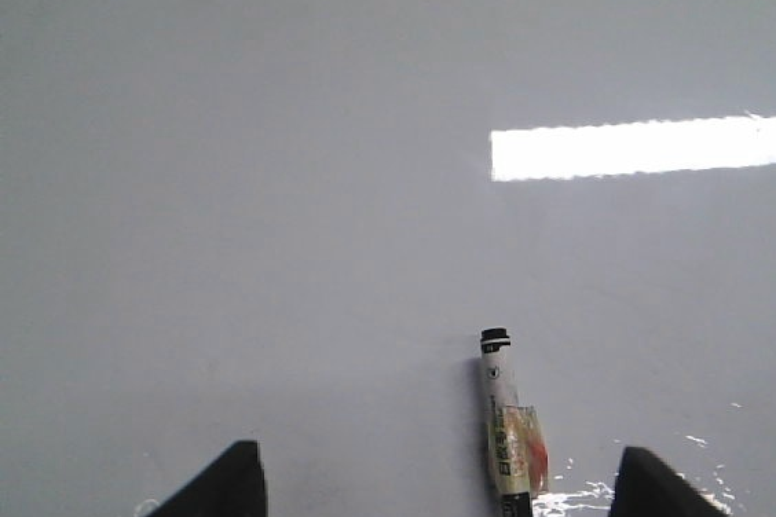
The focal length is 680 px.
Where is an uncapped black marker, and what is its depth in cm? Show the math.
Pixel: (513, 462)
Opposite edges: (488, 475), (547, 472)
Size in the image = sqrt((547 - 488)**2 + (475 - 472)**2) = 59 px
True size ~ 3.1 cm
Depth = focal length * true size / size in the image = 680 * 3.1 / 59 = 35.7 cm
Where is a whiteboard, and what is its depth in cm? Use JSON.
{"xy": [275, 202], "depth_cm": 38.9}
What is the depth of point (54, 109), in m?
0.406
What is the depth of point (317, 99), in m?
0.403
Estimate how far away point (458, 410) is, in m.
0.361
